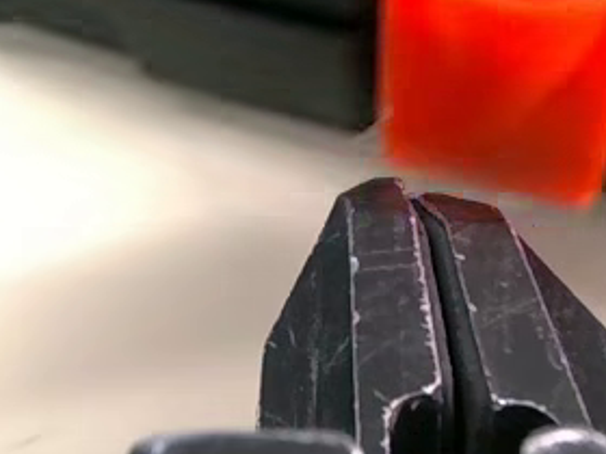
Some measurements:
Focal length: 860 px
The spot at 68,42 — depth? A rough figure will do. Use a full sentence. Answer: The estimated depth of the spot at 68,42 from the camera is 0.15 metres.
So how far away from us is the orange latch at 524,42 in this picture? A rough figure will do. Use a full sentence. Answer: The orange latch at 524,42 lies at roughly 0.09 metres from the camera.
What's the depth of the spot at 327,169 in this frame? A rough figure will do. Use a full sentence. Answer: From the viewpoint of this photo, the spot at 327,169 is 0.13 metres away.
Which is the far one, the spot at 102,122 or the spot at 403,303? Use a full sentence. Answer: When the spot at 102,122 and the spot at 403,303 are compared by camera distance, the farther is the spot at 102,122.
What depth would a depth sensor at the camera report for the spot at 332,279? A rough figure will do. Use a full sentence. Answer: In this image, the depth of the spot at 332,279 is roughly 0.07 metres.
what is distance of the spot at 518,403 to the camera
A rough figure will do. Use a full sentence. Answer: The spot at 518,403 lies at roughly 0.06 metres from the camera.
Please determine how far apart the spot at 137,273 and the orange latch at 524,42 are. A rough figure will do. Use a full sentence. Answer: Between the spot at 137,273 and the orange latch at 524,42, the distance is 0.07 metres.
